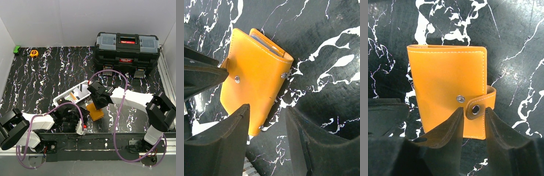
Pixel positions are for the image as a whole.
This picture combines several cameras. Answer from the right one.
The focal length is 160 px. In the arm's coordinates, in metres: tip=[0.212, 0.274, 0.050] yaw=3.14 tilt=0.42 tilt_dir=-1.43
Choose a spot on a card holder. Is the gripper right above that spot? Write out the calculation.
Card holder: pixel (444, 80)
Going straight down, the gripper lands at: (473, 108)
Offset right in the picture ≈ -0.028 m
Offset up in the picture ≈ 0.024 m
Picture right, in the arm's axes = (cos(yaw), sin(yaw)) = (cos(3.14), sin(3.14)) = (-1.000, 0.002)
Picture up, in the arm's axes = (-sin(yaw), cos(yaw)) = (-0.002, -1.000)
Move = offset right × picture right + offset up × picture up = -0.028 × (-1.000, 0.002) + 0.024 × (-0.002, -1.000) = (0.028, -0.024) m
Goal = tip + move = (0.212, 0.274) + (0.028, -0.024) = (0.240, 0.250) m
Length of the move = √(0.028² + (-0.024)²) = 0.037 m
Lined up (within 0.02 m)? 0.037 ≥ 0.02, so no
